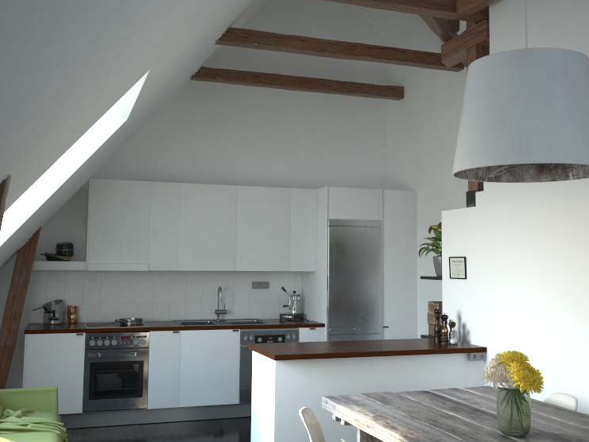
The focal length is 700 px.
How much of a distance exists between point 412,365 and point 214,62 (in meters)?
4.37

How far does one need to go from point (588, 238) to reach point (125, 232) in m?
4.50

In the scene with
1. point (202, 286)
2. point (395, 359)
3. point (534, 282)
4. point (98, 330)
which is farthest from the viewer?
point (202, 286)

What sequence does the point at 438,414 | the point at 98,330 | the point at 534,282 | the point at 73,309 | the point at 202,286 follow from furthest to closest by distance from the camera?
the point at 202,286 → the point at 73,309 → the point at 98,330 → the point at 534,282 → the point at 438,414

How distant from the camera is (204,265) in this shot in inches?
290

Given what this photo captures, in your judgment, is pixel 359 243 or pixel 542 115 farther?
pixel 359 243

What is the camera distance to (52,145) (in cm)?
310

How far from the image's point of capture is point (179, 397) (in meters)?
6.93

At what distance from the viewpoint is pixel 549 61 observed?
116 inches

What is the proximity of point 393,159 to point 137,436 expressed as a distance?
4.24 meters

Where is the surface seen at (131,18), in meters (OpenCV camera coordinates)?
(-0.53, -0.65, 2.28)

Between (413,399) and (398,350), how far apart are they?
1.17m

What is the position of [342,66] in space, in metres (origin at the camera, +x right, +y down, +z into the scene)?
(0.58, -1.87, 8.47)

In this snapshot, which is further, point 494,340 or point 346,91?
point 346,91

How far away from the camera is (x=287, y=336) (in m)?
7.27

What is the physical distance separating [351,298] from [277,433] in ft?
9.21

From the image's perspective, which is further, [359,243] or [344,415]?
[359,243]

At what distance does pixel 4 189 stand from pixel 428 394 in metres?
2.60

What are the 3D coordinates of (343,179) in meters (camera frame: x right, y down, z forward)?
(0.59, -0.50, 8.39)

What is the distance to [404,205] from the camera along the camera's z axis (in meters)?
7.79

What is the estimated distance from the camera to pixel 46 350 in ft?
21.6

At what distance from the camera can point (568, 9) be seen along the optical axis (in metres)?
4.53

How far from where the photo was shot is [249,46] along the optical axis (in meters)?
6.35
